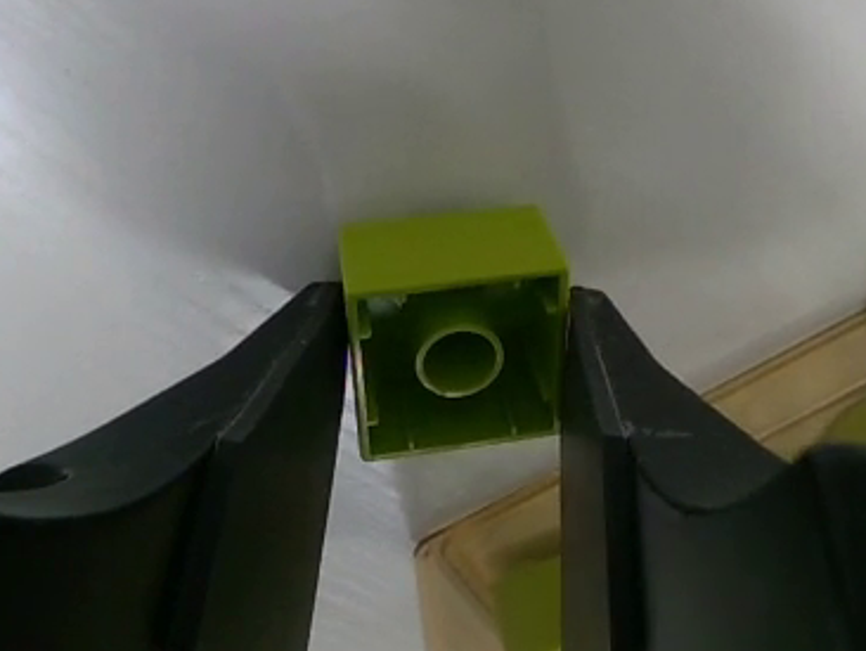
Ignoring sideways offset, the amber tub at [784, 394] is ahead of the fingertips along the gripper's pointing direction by 0.2 inches.
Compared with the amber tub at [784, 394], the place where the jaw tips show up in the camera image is higher.
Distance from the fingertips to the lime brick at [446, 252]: 0.6 inches.
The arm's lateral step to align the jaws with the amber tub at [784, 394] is 2.6 inches to the right.
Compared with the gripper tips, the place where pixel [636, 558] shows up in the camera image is lower.
